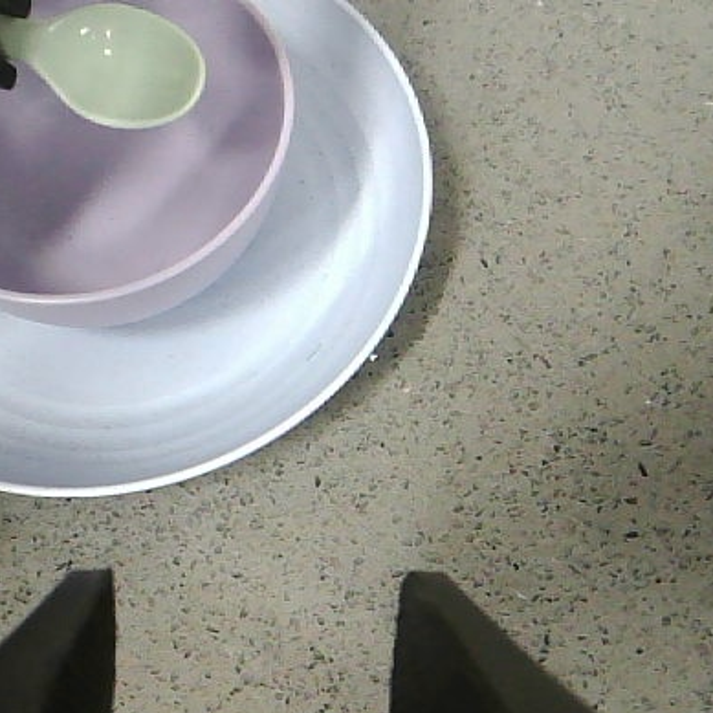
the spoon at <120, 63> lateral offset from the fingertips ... 4 cm to the left
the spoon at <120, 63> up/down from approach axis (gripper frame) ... 7 cm up
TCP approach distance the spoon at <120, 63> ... 19 cm
